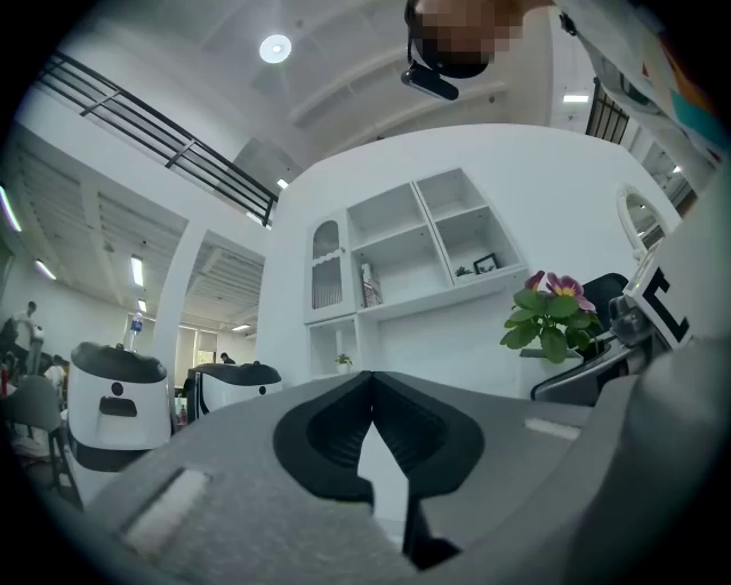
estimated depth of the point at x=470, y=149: 1.00m.
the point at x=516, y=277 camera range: 0.54m.
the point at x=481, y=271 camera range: 0.72m.
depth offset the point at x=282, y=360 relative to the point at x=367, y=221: 0.22m.
